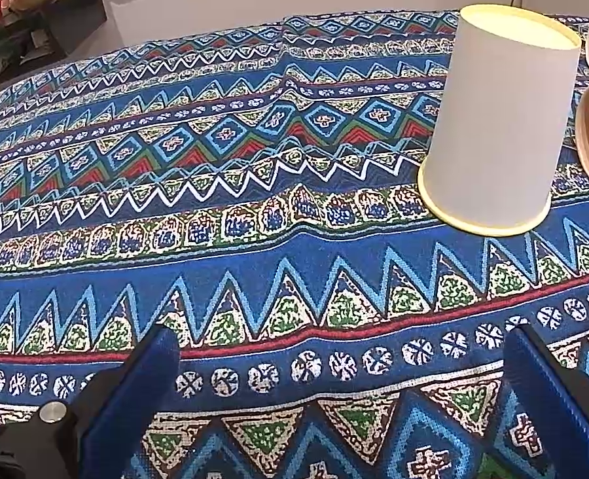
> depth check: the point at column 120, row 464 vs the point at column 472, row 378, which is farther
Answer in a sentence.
For the point at column 120, row 464 versus the point at column 472, row 378, the deeper object is the point at column 472, row 378.
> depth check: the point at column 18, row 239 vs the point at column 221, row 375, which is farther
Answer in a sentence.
For the point at column 18, row 239 versus the point at column 221, row 375, the deeper object is the point at column 18, row 239.
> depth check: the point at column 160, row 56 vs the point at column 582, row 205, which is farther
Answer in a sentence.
For the point at column 160, row 56 versus the point at column 582, row 205, the deeper object is the point at column 160, row 56.
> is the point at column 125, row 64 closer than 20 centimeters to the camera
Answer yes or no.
No.
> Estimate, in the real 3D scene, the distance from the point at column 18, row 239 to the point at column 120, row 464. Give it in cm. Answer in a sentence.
The distance from the point at column 18, row 239 to the point at column 120, row 464 is 19.7 centimeters.
